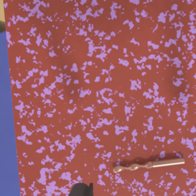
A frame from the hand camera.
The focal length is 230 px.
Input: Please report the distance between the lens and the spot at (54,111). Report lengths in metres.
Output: 0.22 m
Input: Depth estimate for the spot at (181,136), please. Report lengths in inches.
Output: 8 in
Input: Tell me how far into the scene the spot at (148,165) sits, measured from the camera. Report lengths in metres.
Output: 0.21 m
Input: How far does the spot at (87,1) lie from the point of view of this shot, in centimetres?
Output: 21 cm
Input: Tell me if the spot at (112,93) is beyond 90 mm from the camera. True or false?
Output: True
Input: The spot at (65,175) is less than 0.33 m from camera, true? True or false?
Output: True
